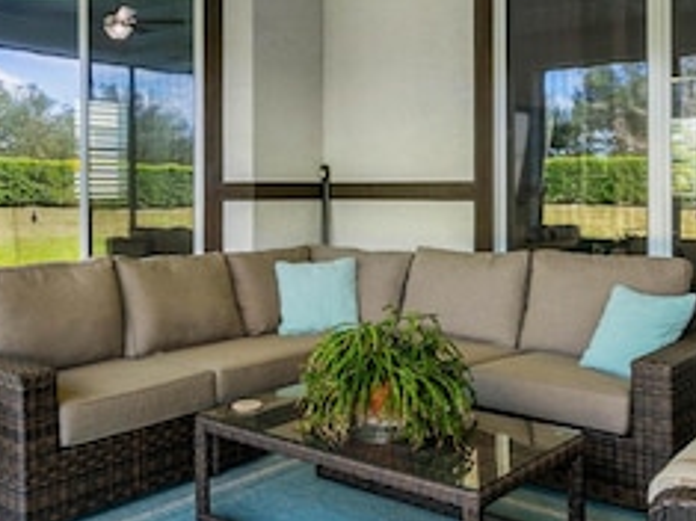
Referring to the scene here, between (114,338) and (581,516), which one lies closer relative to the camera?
(581,516)

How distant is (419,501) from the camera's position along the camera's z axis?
9.97ft

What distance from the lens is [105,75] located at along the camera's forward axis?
17.1ft

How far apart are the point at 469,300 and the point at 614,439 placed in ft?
3.82

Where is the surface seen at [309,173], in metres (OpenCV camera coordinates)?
(-0.27, -0.62, 5.56)

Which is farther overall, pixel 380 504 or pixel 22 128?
pixel 22 128

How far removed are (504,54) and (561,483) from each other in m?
2.65

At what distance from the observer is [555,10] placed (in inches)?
183

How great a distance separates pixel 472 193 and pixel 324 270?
1193mm

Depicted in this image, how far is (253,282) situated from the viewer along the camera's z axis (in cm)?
424

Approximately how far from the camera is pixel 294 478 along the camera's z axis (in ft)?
11.0

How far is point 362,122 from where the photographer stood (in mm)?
5434

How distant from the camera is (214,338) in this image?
3.94 m

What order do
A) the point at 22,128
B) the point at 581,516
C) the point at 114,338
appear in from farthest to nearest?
the point at 22,128 → the point at 114,338 → the point at 581,516

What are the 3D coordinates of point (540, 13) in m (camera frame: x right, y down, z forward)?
(1.13, -1.47, 4.71)

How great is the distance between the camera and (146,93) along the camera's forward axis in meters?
5.27

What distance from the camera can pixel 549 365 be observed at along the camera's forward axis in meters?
3.48

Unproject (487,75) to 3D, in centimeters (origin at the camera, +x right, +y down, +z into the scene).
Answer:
(83, -113, 483)

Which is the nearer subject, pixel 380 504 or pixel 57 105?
pixel 380 504

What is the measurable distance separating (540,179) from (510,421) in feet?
7.29

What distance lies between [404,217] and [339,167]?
62cm

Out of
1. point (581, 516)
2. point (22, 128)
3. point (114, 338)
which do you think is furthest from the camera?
point (22, 128)

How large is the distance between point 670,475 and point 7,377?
2106mm
